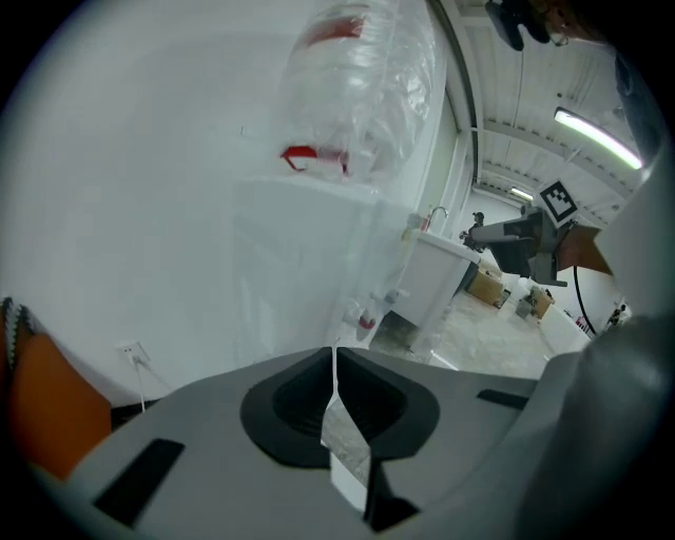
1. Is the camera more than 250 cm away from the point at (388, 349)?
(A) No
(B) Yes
(A) No
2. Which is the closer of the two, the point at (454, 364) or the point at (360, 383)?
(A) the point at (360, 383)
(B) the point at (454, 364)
(A) the point at (360, 383)
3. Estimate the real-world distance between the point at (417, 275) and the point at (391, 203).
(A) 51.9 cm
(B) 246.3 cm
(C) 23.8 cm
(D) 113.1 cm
(A) 51.9 cm
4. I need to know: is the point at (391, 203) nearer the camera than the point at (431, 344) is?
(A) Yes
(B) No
(A) Yes
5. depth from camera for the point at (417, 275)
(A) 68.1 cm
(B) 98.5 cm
(B) 98.5 cm
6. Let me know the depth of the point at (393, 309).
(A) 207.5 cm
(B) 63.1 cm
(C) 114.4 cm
(C) 114.4 cm
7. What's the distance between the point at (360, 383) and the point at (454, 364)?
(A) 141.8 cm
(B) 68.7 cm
(A) 141.8 cm
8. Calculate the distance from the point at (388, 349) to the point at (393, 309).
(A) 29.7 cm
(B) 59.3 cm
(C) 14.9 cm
(A) 29.7 cm
